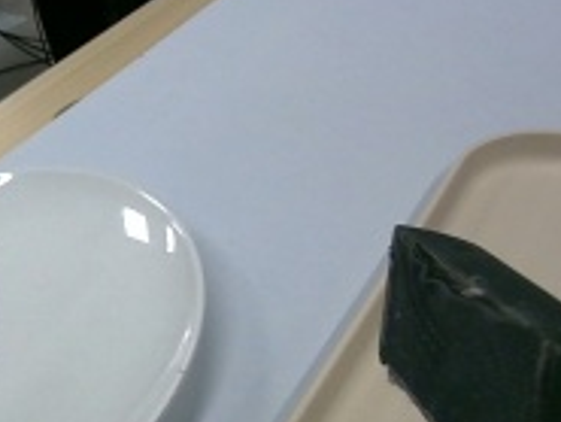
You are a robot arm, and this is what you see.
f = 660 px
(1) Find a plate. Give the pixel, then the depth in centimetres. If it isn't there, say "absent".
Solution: x=86, y=317, 25.9 cm
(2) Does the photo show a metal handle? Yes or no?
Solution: No.
